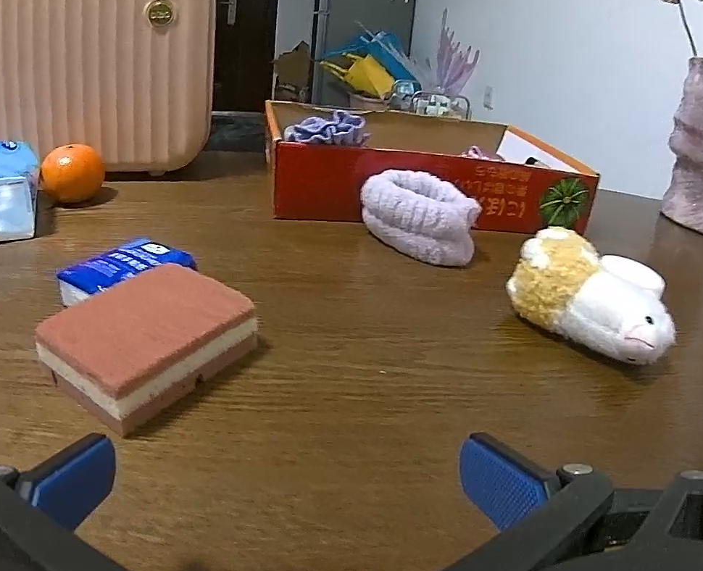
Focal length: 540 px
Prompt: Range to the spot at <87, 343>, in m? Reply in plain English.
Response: Its depth is about 0.228 m.

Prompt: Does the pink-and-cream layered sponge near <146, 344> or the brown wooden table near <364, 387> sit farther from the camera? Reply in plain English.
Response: The more distant is the brown wooden table.

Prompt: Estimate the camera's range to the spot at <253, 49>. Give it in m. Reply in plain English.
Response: Somewhere near 4.404 m.

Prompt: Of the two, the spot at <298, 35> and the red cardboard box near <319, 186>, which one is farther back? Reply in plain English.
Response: I think the spot at <298, 35>.

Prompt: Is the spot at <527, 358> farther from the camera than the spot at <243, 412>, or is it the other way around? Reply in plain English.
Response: The more distant is the spot at <527, 358>.

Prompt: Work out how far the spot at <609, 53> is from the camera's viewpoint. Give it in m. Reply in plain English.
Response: Roughly 1.187 m from the viewpoint.

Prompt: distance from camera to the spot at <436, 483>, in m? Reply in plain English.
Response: Maybe 0.226 m.

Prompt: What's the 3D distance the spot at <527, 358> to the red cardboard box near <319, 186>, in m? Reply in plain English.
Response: Approximately 0.234 m.

